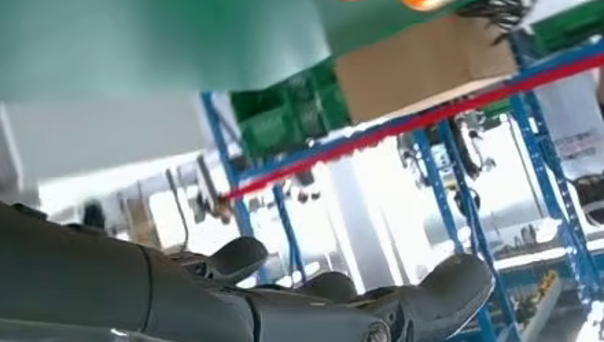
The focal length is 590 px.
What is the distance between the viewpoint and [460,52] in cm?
80.8

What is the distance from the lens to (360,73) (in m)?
0.898

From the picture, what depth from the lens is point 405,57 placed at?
84.9 cm

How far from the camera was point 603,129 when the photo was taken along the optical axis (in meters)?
2.751

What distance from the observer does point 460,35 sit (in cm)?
80.7

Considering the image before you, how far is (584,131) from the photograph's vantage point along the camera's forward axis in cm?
279.9
